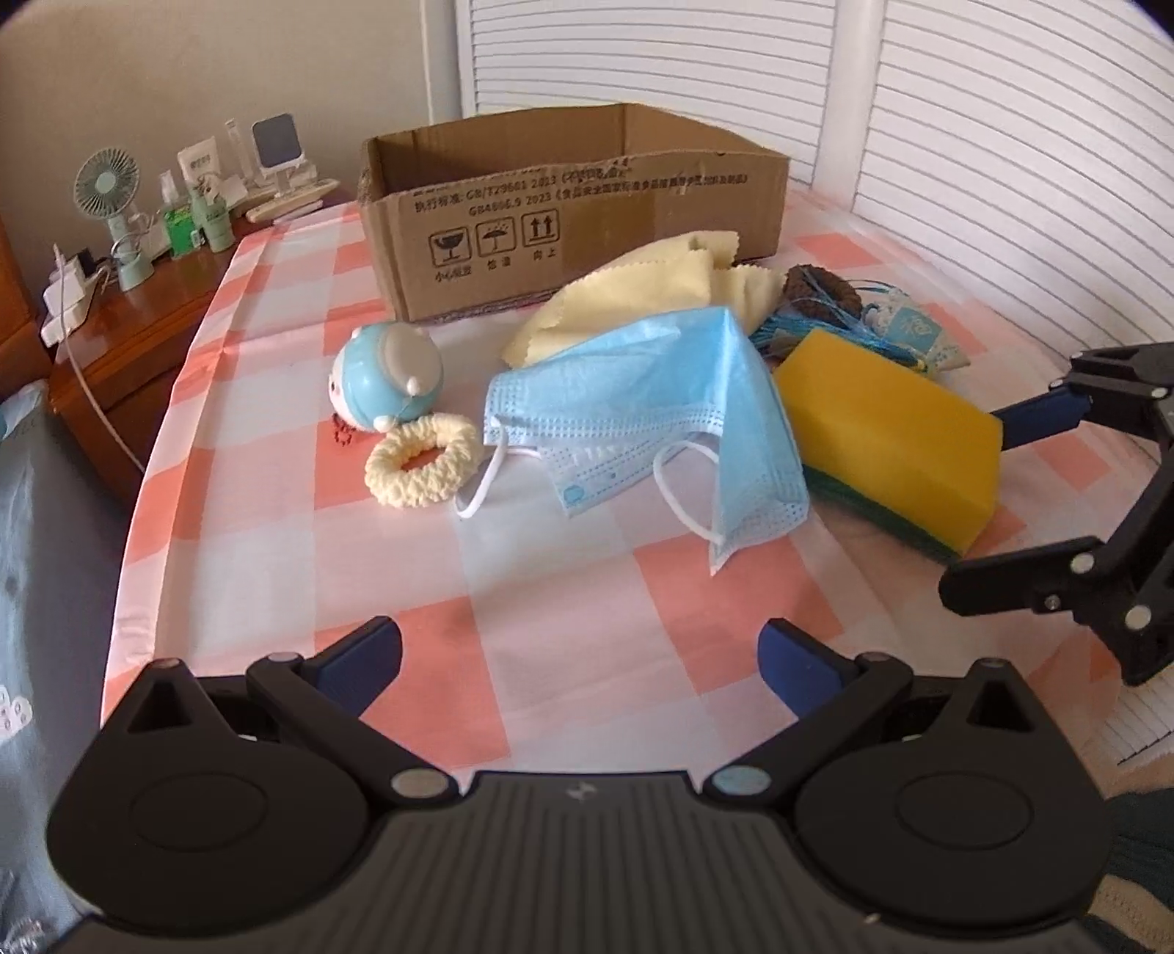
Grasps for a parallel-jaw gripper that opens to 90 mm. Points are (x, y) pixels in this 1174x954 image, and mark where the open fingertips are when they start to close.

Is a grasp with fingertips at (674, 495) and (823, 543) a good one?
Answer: Yes

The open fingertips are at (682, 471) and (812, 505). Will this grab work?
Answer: Yes

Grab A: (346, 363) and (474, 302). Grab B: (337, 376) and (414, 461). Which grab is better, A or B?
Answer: B

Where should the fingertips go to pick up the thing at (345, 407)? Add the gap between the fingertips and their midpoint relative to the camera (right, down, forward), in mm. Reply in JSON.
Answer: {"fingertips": [[320, 443], [473, 373]], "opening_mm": 70, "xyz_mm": [-74, -36, 212]}

